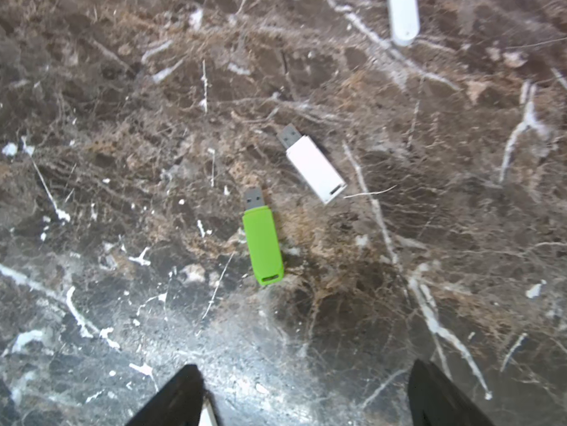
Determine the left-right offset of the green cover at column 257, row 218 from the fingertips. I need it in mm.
Left: 32 mm
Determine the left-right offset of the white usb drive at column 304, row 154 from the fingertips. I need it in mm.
Left: 3 mm
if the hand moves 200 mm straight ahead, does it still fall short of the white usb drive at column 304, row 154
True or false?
False
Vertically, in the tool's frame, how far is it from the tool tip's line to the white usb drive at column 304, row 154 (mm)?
Up: 42 mm
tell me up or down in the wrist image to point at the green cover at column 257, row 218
Up
